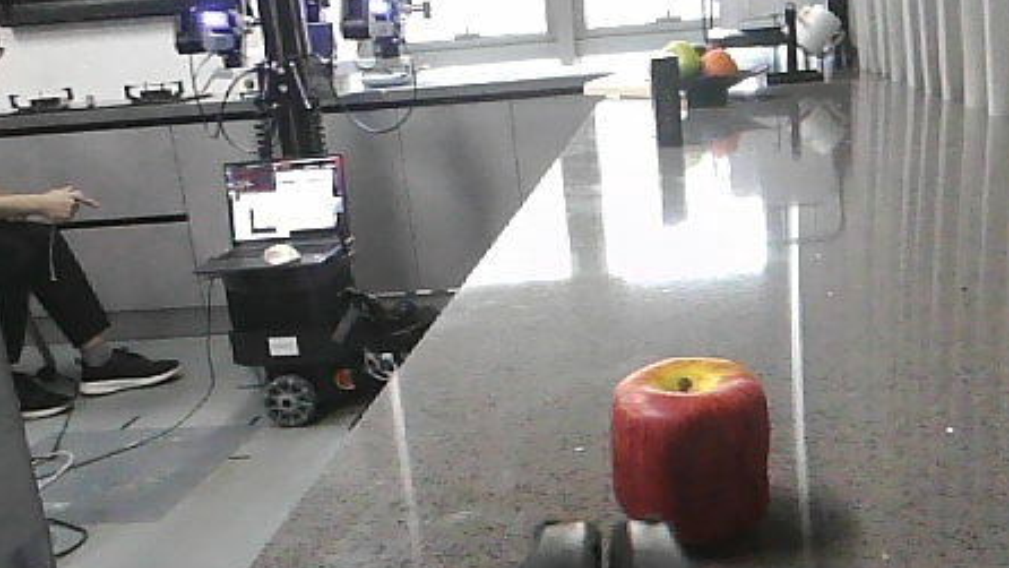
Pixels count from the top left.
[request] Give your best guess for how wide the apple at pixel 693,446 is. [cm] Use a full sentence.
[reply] Measured across, the apple at pixel 693,446 comes to 5.8 cm.
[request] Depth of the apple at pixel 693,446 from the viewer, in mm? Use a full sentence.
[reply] Seen from the camera, the apple at pixel 693,446 lies at a depth of 405 mm.
